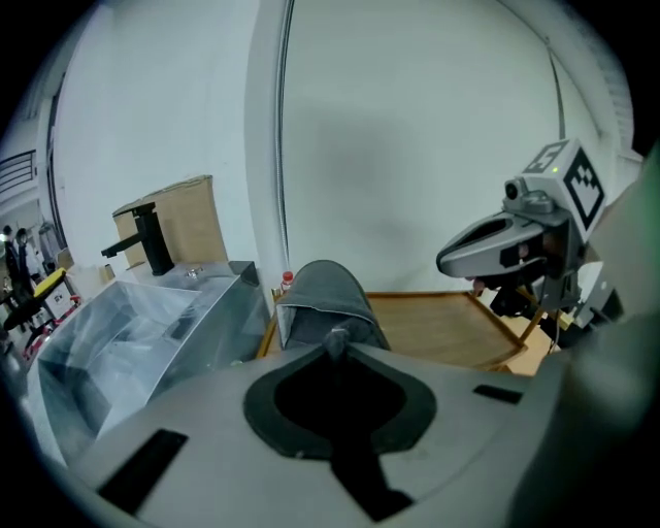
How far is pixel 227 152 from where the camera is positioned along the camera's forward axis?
25.6 centimetres

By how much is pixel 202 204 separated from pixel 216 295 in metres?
0.24

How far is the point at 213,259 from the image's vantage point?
359mm

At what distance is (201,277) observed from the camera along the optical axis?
271 millimetres

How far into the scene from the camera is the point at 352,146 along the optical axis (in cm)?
40.4

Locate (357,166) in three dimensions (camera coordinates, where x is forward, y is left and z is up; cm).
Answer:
(43.1, -8.0, 29.9)

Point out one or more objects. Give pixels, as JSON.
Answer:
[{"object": "slipper", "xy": [324, 293]}]

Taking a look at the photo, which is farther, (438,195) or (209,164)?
(438,195)

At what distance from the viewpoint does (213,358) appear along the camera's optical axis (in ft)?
0.60

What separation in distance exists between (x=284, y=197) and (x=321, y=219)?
0.14 metres

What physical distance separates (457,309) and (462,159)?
540mm

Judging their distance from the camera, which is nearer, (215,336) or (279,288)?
(215,336)

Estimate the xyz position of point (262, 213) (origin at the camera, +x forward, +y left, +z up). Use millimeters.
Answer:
(374, 178, 129)

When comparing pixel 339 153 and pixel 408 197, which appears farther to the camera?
pixel 408 197

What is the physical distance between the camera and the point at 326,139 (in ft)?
1.28

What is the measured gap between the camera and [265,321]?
15.29 inches

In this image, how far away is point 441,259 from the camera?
5.32 inches

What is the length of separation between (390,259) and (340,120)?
501 mm
